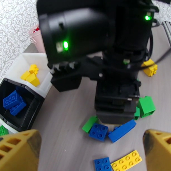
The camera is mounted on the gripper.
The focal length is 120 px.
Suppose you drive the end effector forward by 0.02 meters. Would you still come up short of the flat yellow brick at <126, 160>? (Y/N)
Y
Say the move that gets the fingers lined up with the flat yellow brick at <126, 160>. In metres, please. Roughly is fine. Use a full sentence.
Pointing the fingers straight at the flat yellow brick at <126, 160> calls for a shift of 0.08 meters right and 0.16 meters down.
